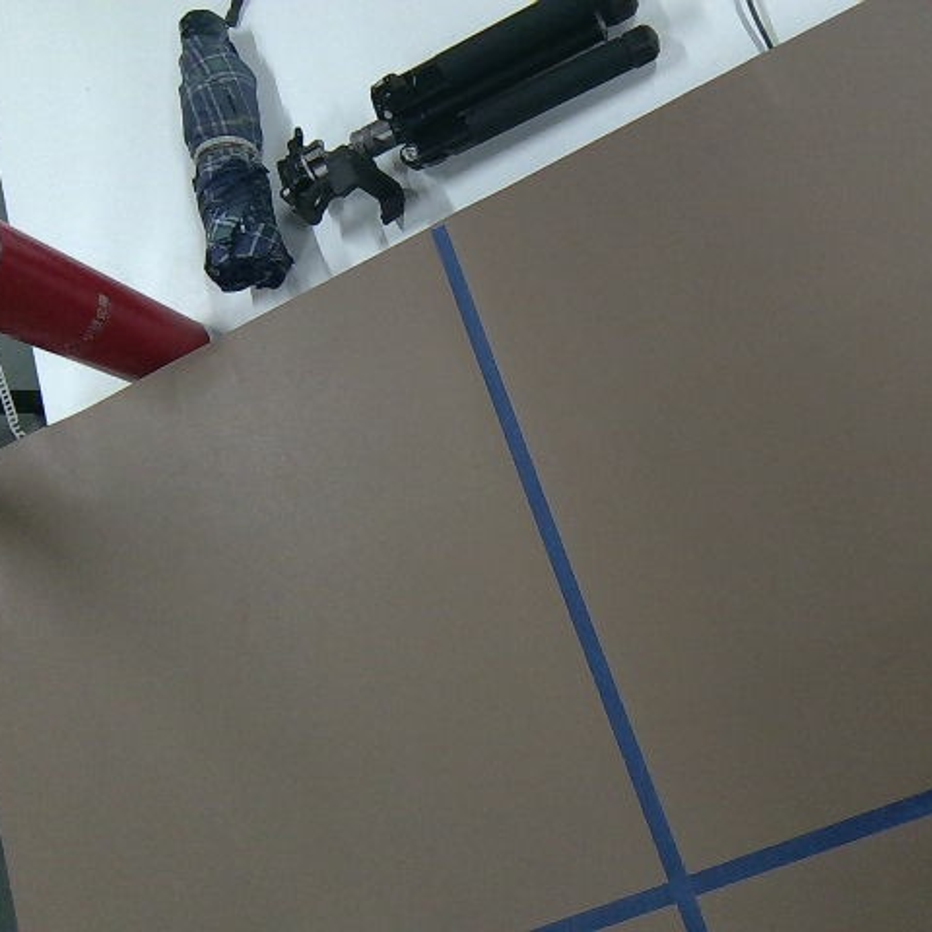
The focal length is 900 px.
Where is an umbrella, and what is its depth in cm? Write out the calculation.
Pixel: (247, 253)
Edge pixels: (193, 155), (261, 144)
Apparent size = √((261 - 193)² + (155 - 144)²) = 69 px
Real size ≈ 5.0 cm
Depth = focal length · real size / apparent size = 900 · 5.0 / 69 = 65.2 cm
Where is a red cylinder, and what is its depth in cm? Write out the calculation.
Pixel: (22, 290)
Edge pixels: (43, 348), (84, 266)
Apparent size = √((84 - 43)² + (348 - 266)²) = 92 px
Real size ≈ 5.9 cm
Depth = focal length · real size / apparent size = 900 · 5.9 / 92 = 57.7 cm
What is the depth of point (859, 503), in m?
0.460
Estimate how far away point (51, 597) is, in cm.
59.0
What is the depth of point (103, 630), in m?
0.574
